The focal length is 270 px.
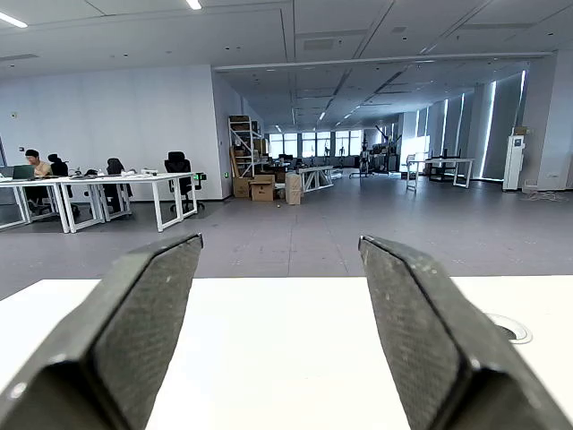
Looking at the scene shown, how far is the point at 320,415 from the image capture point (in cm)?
21.7

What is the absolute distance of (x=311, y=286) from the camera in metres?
0.422

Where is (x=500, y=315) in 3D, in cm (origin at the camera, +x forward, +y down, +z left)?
(33.5, 10.7, -26.5)

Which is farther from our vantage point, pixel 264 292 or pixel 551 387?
pixel 264 292

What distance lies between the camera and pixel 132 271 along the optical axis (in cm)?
6.4

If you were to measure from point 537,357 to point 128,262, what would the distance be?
371 millimetres

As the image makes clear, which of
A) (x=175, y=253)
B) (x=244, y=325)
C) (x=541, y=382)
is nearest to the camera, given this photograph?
(x=541, y=382)

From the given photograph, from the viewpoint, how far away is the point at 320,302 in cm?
37.8

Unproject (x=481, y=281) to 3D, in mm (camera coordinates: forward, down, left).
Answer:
(420, 82, -302)

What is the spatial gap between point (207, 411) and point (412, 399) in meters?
0.218

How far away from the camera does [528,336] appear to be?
29.8cm

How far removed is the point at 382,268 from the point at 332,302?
0.314 metres

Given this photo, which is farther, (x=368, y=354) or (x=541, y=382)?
(x=368, y=354)

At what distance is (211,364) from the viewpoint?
273mm

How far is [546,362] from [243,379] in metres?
0.293

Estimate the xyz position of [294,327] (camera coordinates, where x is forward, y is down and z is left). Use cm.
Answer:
(32.6, 11.9, -1.0)

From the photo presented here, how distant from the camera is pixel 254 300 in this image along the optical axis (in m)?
0.386

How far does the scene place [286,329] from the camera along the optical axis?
0.323m

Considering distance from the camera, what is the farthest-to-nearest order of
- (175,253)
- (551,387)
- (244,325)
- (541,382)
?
(244,325) > (551,387) > (175,253) > (541,382)

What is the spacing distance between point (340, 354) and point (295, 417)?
8.4cm

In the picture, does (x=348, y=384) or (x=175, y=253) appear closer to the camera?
(x=175, y=253)

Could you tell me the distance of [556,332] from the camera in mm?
301
